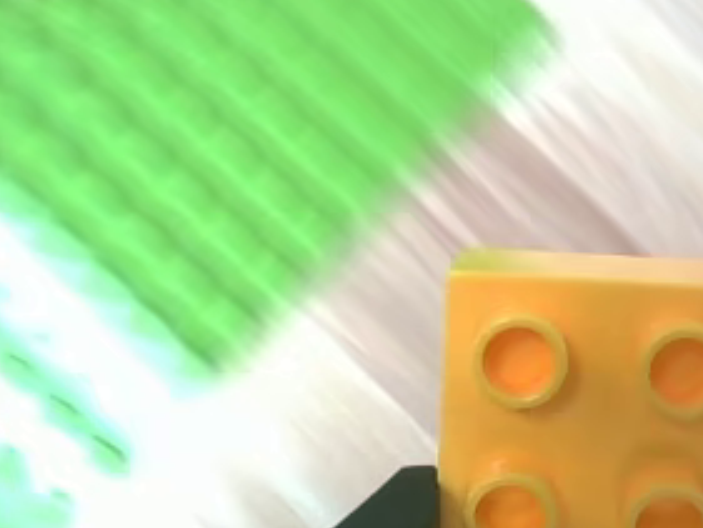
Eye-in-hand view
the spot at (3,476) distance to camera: 26.4 centimetres.
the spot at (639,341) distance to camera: 9.7 centimetres.
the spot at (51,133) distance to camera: 27.7 centimetres.
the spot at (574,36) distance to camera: 27.9 centimetres.
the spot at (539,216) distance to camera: 27.1 centimetres.
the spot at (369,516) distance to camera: 8.9 centimetres.
